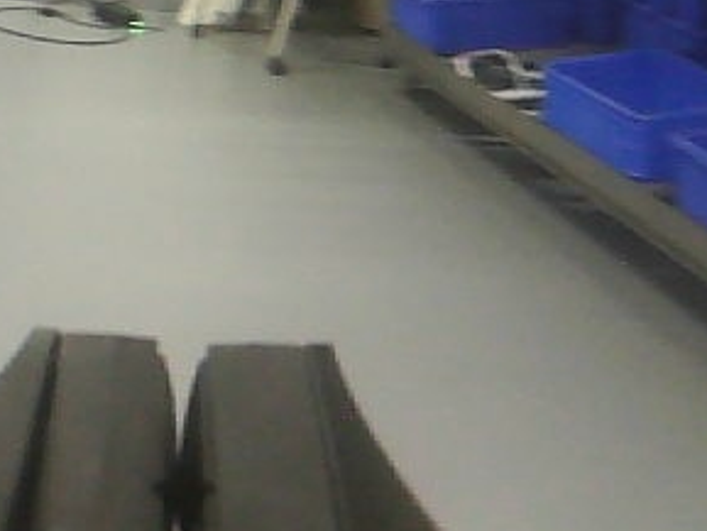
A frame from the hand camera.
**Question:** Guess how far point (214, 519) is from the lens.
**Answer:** approximately 8.9 cm

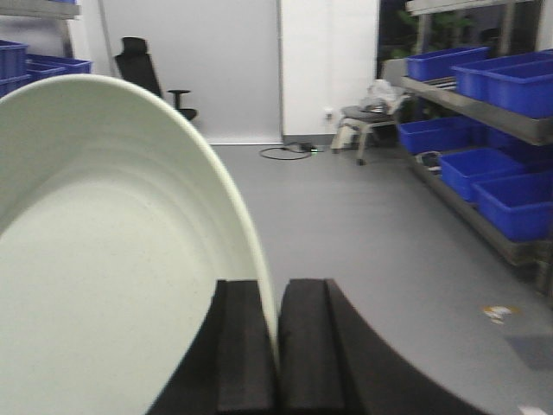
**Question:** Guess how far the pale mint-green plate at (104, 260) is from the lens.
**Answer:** approximately 17.6 cm

